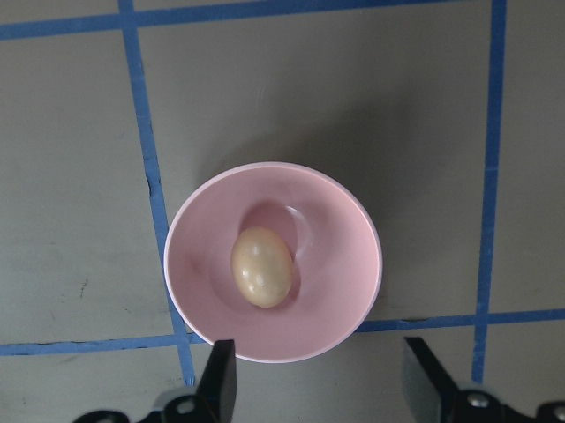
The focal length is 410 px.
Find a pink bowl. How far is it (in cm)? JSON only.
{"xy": [328, 233], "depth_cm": 29.1}
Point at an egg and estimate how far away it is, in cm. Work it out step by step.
Pixel: (261, 260)
Endpoints: (262, 226), (262, 307)
Span in the image = 307 - 226 = 81 px
True span: about 5.7 cm
Depth = focal length * true span / span in the image = 410 * 5.7 / 81 = 28.9 cm
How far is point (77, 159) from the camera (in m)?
0.291
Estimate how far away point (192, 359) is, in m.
0.338
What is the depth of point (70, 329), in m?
0.331
